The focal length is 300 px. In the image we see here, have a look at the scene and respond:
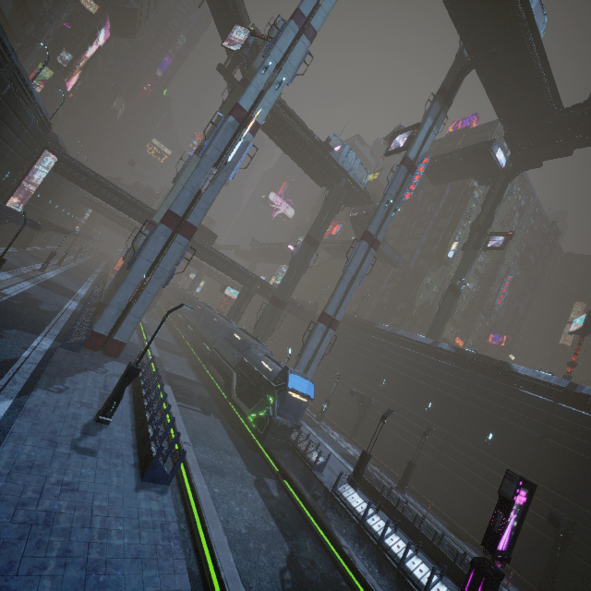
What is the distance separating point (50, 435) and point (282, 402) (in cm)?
1320

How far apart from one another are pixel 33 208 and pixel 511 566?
56.7 metres

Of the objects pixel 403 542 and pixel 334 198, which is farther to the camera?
pixel 334 198

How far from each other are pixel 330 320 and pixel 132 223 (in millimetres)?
51052

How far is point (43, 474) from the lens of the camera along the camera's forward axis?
27.1ft

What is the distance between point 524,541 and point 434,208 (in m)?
49.7

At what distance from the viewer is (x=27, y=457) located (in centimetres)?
849

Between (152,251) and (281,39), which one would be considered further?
(281,39)

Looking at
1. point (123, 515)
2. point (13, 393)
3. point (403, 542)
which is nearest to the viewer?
point (123, 515)

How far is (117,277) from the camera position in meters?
27.8

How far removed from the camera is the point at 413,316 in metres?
51.7

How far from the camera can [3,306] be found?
59.0 ft

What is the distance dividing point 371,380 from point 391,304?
803 inches

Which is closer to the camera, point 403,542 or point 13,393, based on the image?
point 13,393

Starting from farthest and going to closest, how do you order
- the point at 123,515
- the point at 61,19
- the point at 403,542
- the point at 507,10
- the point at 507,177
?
the point at 61,19 → the point at 507,177 → the point at 507,10 → the point at 403,542 → the point at 123,515

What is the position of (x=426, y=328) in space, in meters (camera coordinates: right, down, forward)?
(23.93, 6.00, 54.12)

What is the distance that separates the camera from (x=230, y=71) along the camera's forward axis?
117ft

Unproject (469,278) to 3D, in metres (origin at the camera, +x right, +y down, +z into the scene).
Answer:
(34.35, -3.37, 58.31)

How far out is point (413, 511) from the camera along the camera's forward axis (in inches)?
824

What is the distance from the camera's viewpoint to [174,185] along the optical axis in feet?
95.9

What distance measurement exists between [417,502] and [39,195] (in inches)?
1978

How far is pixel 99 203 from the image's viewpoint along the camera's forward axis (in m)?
56.4

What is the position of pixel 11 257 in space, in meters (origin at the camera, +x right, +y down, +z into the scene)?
(-30.45, -4.11, 31.69)
